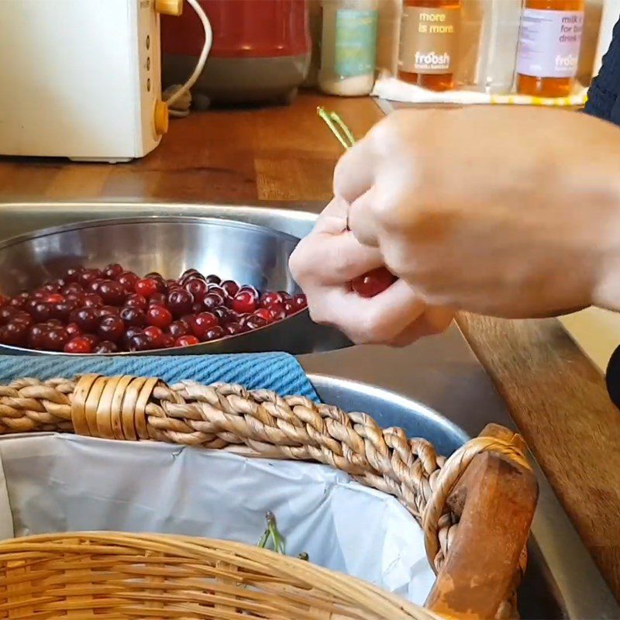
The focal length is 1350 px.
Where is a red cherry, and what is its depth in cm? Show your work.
Position in the image: (373, 282)
Endpoints: (353, 289), (394, 275)
Apparent span = sqrt((394 - 353)**2 + (289 - 275)**2) = 43 px
Actual span ~ 1.8 cm
Depth = focal length * actual span / apparent span = 1350 * 1.8 / 43 = 56.5 cm
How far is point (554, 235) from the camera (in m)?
0.410
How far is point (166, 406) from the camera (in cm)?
59.9
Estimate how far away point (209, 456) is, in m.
0.612
